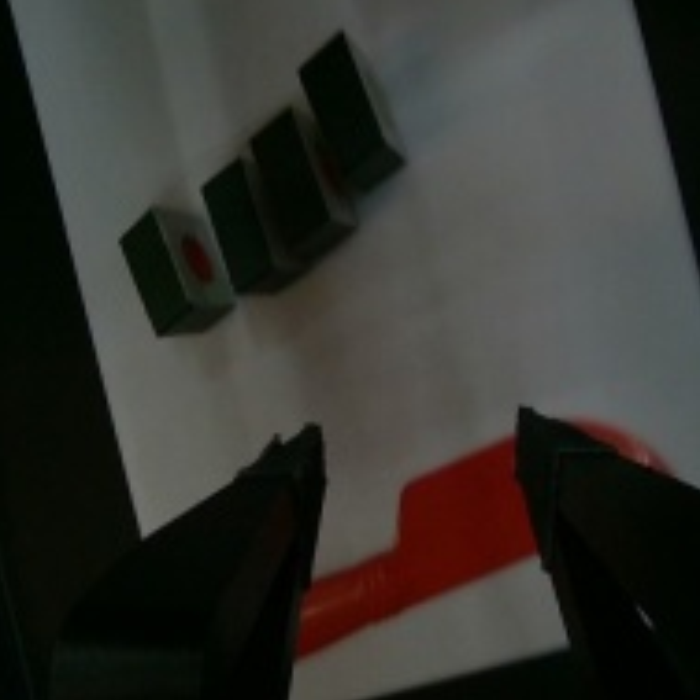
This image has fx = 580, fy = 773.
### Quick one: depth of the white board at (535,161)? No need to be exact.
Around 235 mm

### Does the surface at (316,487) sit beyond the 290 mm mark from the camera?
No

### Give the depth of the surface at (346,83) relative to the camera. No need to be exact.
Around 232 mm

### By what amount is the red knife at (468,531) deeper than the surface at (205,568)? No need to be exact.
Around 162 mm

